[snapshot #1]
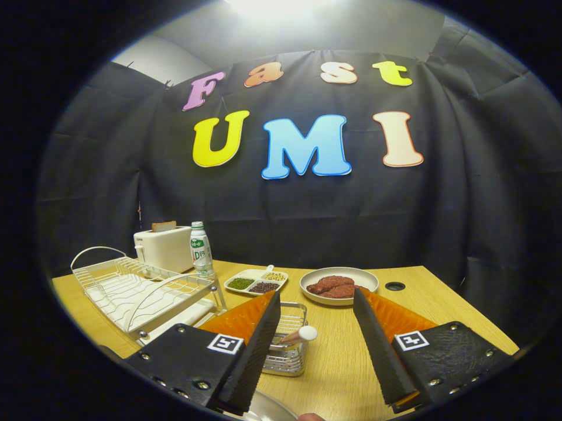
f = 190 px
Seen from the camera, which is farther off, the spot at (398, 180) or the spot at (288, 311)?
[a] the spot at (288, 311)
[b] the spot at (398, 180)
[b]
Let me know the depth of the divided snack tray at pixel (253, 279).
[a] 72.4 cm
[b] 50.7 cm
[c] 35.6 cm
[b]
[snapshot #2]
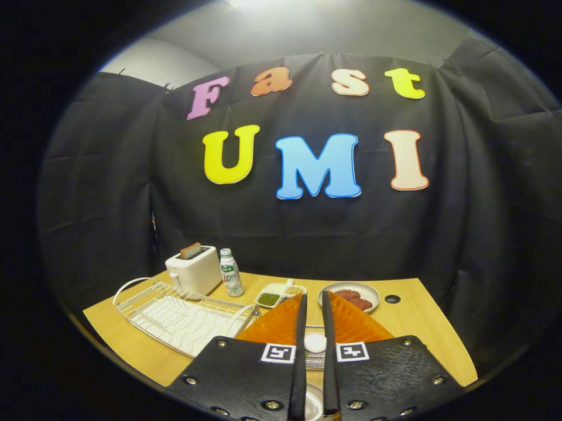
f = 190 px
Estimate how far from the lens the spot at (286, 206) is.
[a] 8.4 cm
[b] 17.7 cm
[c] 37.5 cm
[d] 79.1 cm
[d]
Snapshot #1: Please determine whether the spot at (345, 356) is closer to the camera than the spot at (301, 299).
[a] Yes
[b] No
[a]
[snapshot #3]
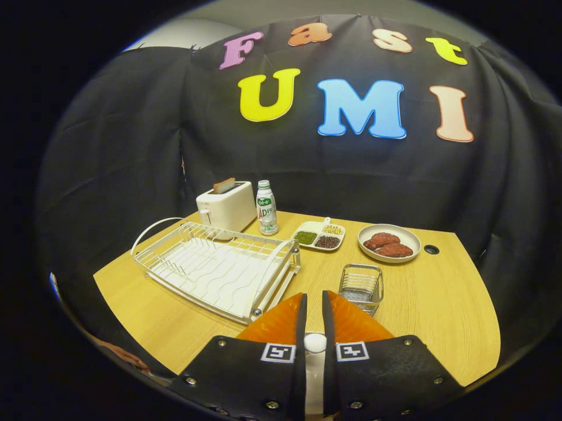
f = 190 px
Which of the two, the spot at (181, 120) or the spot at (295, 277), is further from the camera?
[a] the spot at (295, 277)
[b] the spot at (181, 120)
[b]
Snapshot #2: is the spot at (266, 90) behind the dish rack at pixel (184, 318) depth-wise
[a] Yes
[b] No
[a]
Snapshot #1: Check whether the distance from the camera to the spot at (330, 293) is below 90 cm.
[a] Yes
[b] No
[a]
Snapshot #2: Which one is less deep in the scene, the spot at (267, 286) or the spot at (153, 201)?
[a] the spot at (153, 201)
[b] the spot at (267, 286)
[b]
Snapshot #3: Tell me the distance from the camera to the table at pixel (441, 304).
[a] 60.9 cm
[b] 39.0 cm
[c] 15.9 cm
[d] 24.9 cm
[d]
